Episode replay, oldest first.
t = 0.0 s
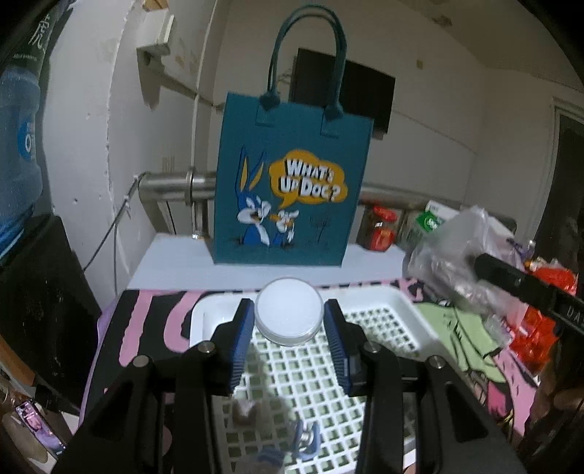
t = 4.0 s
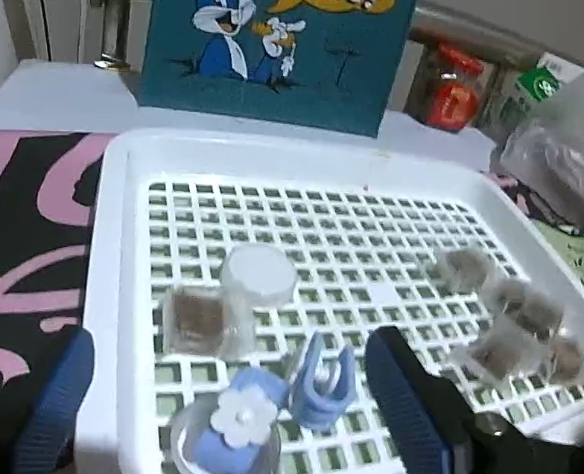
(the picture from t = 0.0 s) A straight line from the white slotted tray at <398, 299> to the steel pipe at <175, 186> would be 45.8 cm long.
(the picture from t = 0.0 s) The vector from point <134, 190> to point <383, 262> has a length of 55.9 cm.
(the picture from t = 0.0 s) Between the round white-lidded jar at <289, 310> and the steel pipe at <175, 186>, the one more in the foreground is the round white-lidded jar.
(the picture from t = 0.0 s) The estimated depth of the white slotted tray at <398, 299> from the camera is 32.8 cm.
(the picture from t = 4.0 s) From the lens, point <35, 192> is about 26.3 cm away.
